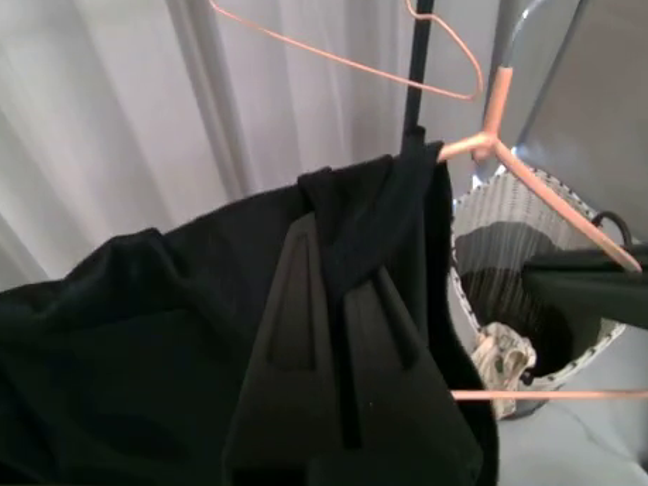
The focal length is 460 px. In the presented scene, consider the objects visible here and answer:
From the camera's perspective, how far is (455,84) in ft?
4.468

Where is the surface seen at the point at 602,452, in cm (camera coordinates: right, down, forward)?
(64.5, 48.9, 112.7)

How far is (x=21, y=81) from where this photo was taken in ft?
2.680

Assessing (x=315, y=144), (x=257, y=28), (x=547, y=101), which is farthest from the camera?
(x=547, y=101)

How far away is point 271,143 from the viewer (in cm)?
118.0

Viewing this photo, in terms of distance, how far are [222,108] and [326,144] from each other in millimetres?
322

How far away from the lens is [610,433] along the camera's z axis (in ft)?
3.787

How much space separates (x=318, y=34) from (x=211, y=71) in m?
0.262

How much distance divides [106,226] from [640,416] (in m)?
1.387

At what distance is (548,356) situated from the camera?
114.9 cm

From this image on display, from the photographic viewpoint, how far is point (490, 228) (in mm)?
1200

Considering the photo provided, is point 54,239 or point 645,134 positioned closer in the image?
point 54,239

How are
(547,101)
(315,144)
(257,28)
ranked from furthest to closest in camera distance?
(547,101), (315,144), (257,28)

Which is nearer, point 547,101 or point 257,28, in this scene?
point 257,28

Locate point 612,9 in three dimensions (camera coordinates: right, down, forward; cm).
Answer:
(83.0, -67.8, 139.5)

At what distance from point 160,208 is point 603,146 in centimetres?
139.7

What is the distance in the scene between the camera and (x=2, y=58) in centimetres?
78.0

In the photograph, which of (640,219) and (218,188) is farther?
(640,219)

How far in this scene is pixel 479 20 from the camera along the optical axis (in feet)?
4.190

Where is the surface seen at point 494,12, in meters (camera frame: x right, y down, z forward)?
(0.462, -0.629, 1.285)

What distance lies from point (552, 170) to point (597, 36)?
1.498 feet

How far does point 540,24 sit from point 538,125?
409mm

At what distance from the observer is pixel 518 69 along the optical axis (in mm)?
1477
